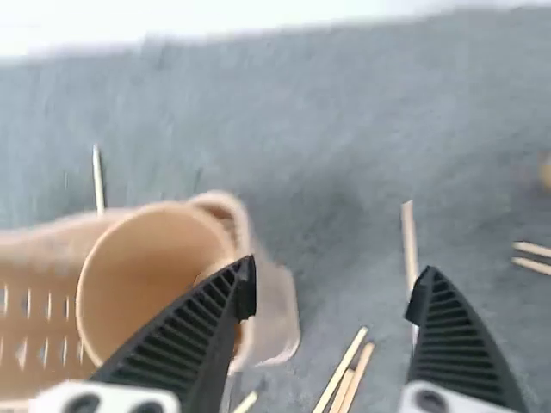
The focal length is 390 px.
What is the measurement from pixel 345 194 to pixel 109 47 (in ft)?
1.023

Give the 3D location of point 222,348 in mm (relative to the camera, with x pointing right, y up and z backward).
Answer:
(-16, -37, -101)

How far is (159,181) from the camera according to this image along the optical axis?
36.8 centimetres

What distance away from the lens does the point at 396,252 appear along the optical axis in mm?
308

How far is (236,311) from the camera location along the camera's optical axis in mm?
115

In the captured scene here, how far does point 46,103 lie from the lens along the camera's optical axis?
0.422 m

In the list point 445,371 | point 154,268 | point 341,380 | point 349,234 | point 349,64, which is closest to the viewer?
point 445,371

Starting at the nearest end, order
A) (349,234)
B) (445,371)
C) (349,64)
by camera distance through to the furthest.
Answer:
(445,371)
(349,234)
(349,64)

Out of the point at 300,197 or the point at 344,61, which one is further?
the point at 344,61

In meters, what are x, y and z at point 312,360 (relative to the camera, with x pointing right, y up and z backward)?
(0.022, -0.115, -0.293)

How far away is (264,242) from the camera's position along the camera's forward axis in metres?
0.330

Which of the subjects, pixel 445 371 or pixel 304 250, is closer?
pixel 445 371

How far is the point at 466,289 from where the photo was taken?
0.290 meters

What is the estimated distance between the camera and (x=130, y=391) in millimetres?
76

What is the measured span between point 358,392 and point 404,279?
8.9 cm

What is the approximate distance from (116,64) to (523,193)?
412 mm

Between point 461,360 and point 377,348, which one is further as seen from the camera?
point 377,348

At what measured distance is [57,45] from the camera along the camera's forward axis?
432 mm

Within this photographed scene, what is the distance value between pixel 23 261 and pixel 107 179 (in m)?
0.164

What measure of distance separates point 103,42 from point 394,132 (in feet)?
1.074

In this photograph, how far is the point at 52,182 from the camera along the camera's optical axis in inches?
15.34

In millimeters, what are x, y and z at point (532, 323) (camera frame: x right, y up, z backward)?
(175, -82, -275)

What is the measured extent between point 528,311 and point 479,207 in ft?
0.272
